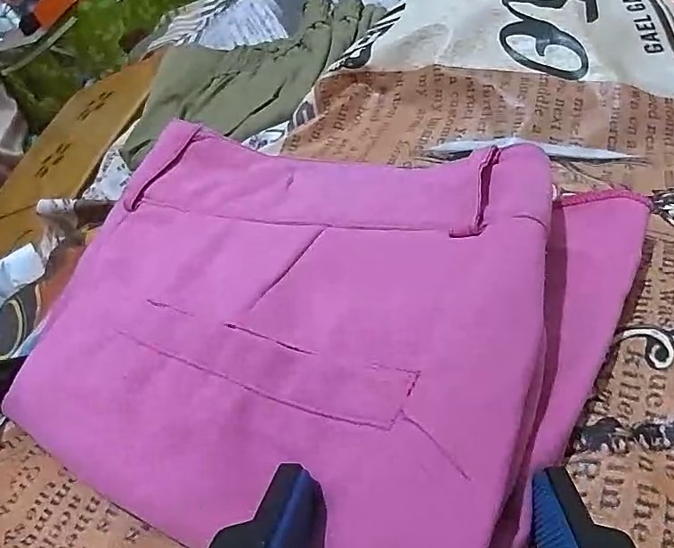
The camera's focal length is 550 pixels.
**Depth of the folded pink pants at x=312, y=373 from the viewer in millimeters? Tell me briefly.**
The folded pink pants at x=312, y=373 sits about 146 mm away.

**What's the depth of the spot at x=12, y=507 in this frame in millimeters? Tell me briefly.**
150 mm, roughly.

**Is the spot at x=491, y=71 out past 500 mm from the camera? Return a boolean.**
false

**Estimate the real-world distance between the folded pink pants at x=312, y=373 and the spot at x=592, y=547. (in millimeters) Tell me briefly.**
approx 88 mm

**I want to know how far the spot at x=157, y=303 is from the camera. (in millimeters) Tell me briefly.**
Around 192 mm.

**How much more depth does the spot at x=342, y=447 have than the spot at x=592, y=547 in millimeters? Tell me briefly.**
Roughly 52 mm farther from the camera.

